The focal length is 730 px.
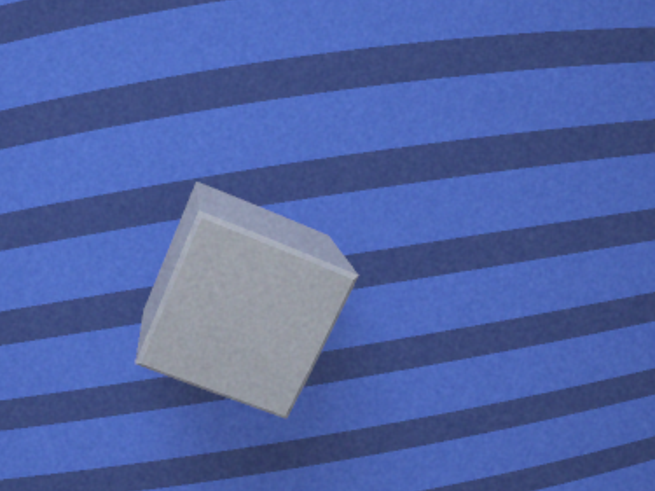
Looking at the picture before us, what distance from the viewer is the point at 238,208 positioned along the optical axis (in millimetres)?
165

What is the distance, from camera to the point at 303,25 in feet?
0.57

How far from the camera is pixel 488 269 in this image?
0.20m

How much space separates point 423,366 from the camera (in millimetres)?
202

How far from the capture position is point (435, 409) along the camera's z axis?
0.21m

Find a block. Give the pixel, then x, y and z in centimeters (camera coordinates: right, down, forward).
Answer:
(243, 301), at (-1.7, 1.2, 15.0)

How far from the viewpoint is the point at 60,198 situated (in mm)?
172
